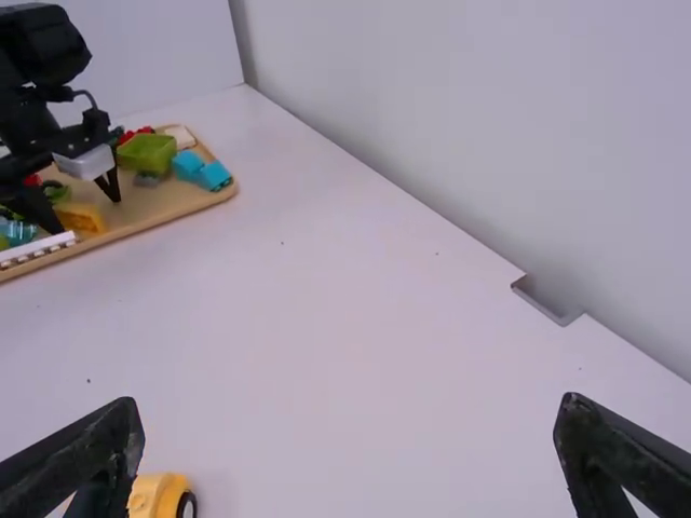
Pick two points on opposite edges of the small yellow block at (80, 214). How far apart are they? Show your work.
True span ≈ 3.2 cm
Edge pixels: (79, 230), (81, 203)
Span in pixels = √((81 - 79)² + (230 - 203)²) = 27 px
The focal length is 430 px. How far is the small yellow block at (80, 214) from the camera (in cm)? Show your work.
Depth = focal length · true span / span in pixels = 430 · 3.2 / 27 = 51.0 cm
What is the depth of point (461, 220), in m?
0.52
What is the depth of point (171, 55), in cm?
77.9
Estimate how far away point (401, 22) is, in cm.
48.2
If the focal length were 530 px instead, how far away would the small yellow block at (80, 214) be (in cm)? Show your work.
Depth = focal length · true span / span in pixels = 530 · 3.2 / 27 = 62.8 cm
